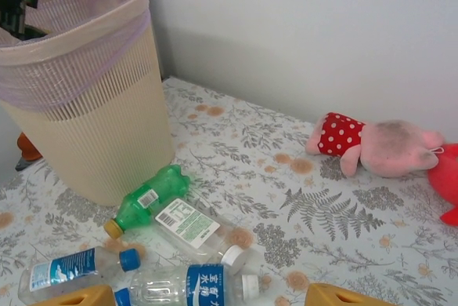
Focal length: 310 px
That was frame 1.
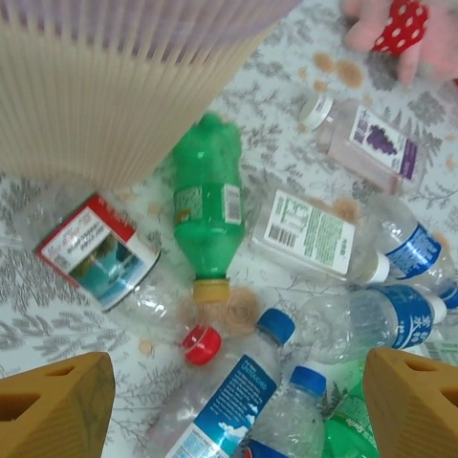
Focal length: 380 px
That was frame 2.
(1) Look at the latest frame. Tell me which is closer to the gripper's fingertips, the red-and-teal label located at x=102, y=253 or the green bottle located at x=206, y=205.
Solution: red-and-teal label
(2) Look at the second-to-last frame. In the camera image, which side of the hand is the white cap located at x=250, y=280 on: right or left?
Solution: right
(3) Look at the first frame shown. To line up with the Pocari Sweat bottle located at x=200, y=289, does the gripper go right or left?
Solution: left
